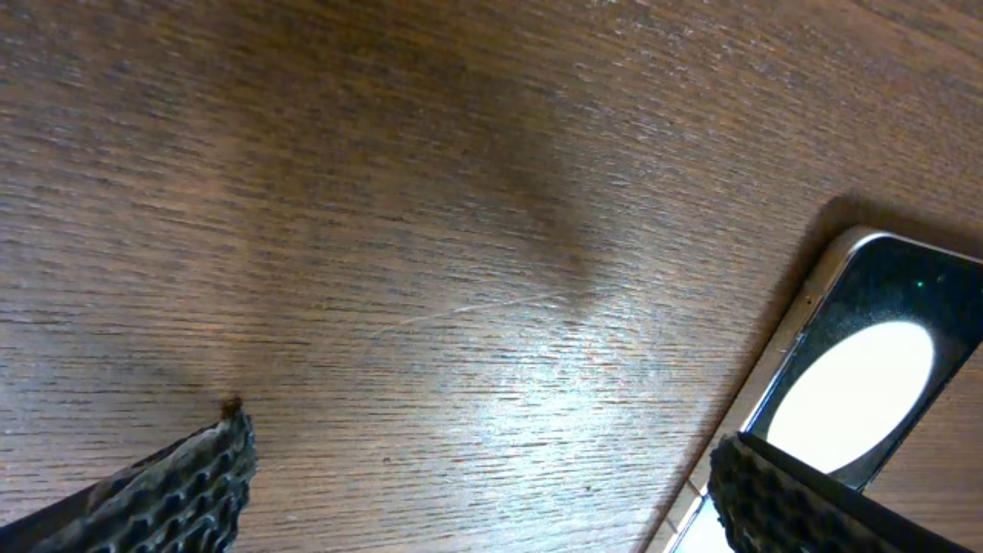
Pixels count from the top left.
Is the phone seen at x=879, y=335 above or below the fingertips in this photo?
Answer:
above
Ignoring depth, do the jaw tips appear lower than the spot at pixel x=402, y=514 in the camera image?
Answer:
no
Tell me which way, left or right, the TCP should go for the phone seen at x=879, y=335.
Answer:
right
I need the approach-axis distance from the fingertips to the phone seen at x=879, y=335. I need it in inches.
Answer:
1.7 in
